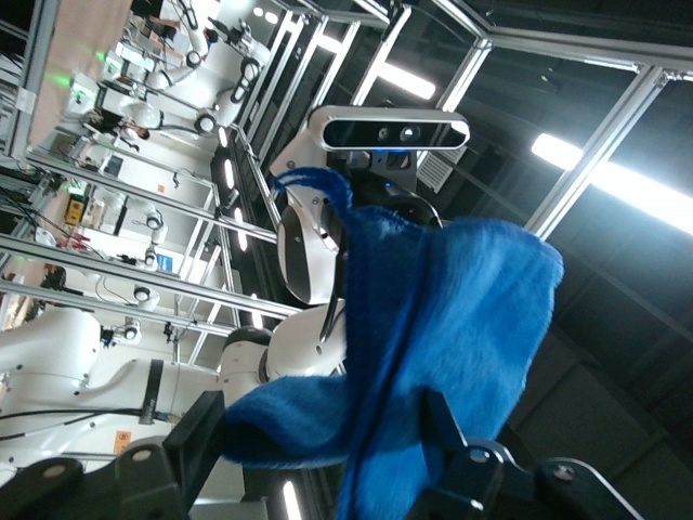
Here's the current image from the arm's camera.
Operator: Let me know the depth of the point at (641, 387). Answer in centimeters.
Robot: 217.5 centimeters.
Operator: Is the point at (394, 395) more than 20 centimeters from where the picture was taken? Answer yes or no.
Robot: no
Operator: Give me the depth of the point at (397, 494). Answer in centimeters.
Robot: The camera is 14.9 centimeters from the point at (397, 494).
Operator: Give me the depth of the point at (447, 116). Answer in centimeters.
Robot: Roughly 26.9 centimeters from the viewpoint.
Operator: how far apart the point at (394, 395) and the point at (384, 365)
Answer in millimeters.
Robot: roughly 12 millimeters
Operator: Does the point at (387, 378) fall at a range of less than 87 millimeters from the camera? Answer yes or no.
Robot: no
